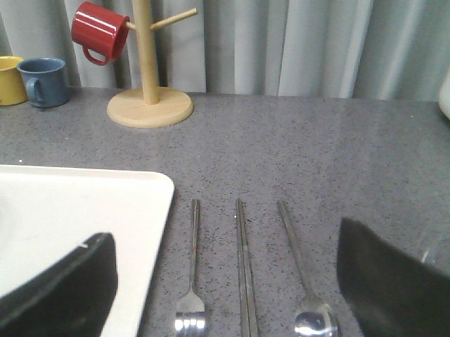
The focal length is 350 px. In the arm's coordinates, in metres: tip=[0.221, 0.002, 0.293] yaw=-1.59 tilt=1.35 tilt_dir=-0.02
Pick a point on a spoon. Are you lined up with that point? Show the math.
Spoon: at (304, 281)
Going straight down, the gripper lands: below the picture
Gap right in the picture ≈ 0.069 m
Gap up in the picture ≈ 0.131 m
Picture right, in the arm's axes = (cos(yaw), sin(yaw)) = (cos(-1.59), sin(-1.59)) = (-0.019, -1.000)
Picture up, in the arm's axes = (-sin(yaw), cos(yaw)) = (1.000, -0.019)
Move = gap right * picture right + gap up * picture up = 0.069 * (-0.019, -1.000) + 0.131 * (1.000, -0.019) = (0.130, -0.071) m
Target = tip + move = (0.221, 0.002) + (0.130, -0.071) = (0.351, -0.069) m
Length of the move = sqrt(0.130^2 + (-0.071)^2) = 0.148 m
Lined up (within 0.02 m)? 0.148 >= 0.02, so no
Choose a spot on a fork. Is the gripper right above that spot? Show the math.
Fork: at (193, 274)
Going straight down, the gripper lands: below the picture
Gap right in the picture ≈ -0.035 m
Gap up in the picture ≈ 0.135 m
Picture right, in the arm's axes = (cos(yaw), sin(yaw)) = (cos(-1.59), sin(-1.59)) = (-0.019, -1.000)
Picture up, in the arm's axes = (-sin(yaw), cos(yaw)) = (1.000, -0.019)
Move = gap right * picture right + gap up * picture up = -0.035 * (-0.019, -1.000) + 0.135 * (1.000, -0.019) = (0.136, 0.032) m
Target = tip + move = (0.221, 0.002) + (0.136, 0.032) = (0.357, 0.034) m
Length of the move = sqrt(0.136^2 + 0.032^2) = 0.140 m
Lined up (within 0.02 m)? 0.140 >= 0.02, so no
